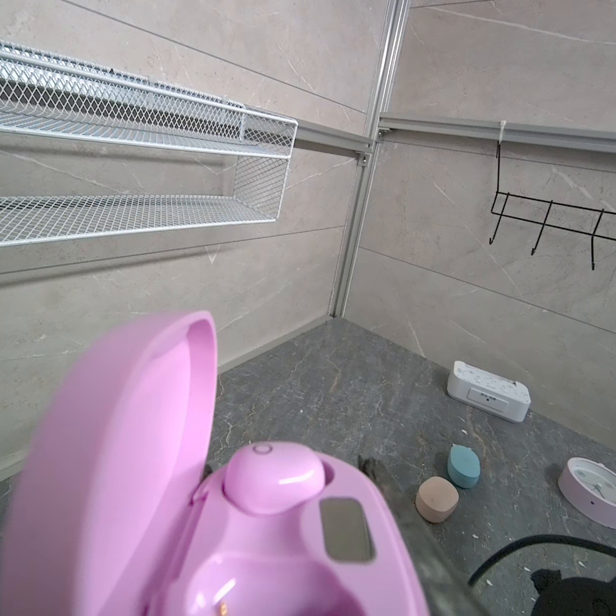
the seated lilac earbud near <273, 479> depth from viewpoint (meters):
0.07
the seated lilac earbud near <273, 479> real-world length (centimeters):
2
